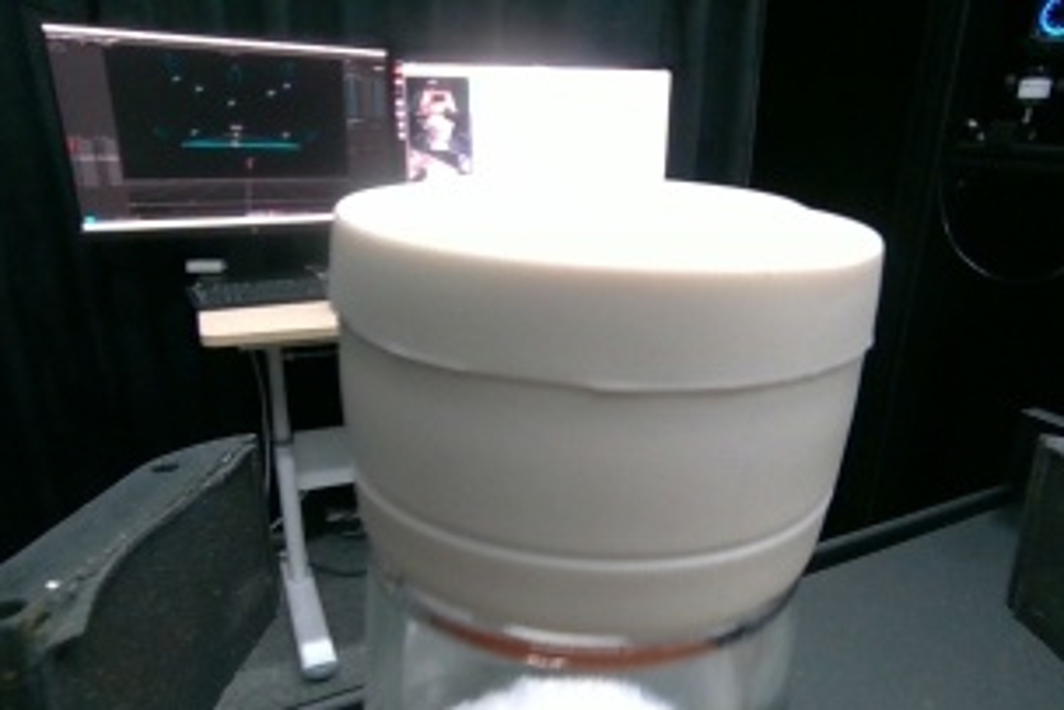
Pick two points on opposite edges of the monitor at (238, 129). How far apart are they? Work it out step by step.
Actual span ≈ 74.0 cm
Opposite edges: (64, 129), (393, 129)
Span in pixels = 393 − 64 = 329 px
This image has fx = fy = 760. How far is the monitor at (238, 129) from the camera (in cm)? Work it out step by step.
Depth = focal length × actual span ÷ span in pixels = 760 × 74.0 ÷ 329 = 170.9 cm
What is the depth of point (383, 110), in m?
1.971
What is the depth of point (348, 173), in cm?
196.8
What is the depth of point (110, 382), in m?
1.948
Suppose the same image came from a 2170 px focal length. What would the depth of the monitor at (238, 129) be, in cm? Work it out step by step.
Depth = focal length × actual span ÷ span in pixels = 2170 × 74.0 ÷ 329 = 488.1 cm
